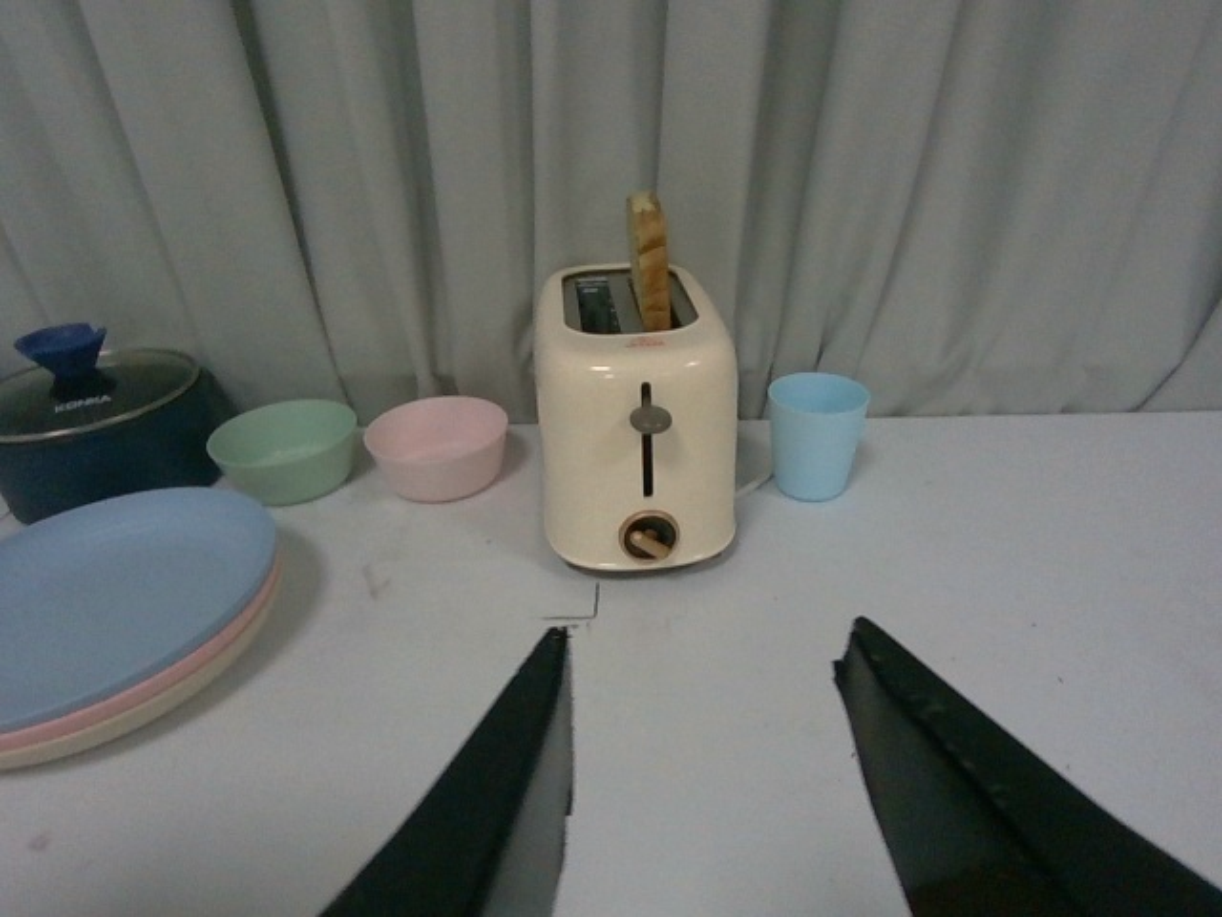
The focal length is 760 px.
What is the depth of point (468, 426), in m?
0.677
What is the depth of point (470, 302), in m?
0.643
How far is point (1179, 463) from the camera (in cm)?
64.1
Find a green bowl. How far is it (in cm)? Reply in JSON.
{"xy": [264, 440], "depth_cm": 66.6}
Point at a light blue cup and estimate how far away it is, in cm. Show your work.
Pixel: (804, 469)
Edge pixels: (819, 373), (819, 499)
Size in pixels = 499 - 373 = 126 px
Real size ≈ 10.3 cm
Depth = focal length · real size / size in pixels = 760 · 10.3 / 126 = 62.1 cm
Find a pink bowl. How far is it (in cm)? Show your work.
Pixel: (426, 438)
Edge pixels: (367, 448), (503, 448)
Size in pixels = 503 - 367 = 136 px
Real size ≈ 11.4 cm
Depth = focal length · real size / size in pixels = 760 · 11.4 / 136 = 63.7 cm
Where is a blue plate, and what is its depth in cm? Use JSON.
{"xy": [117, 587], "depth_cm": 51.9}
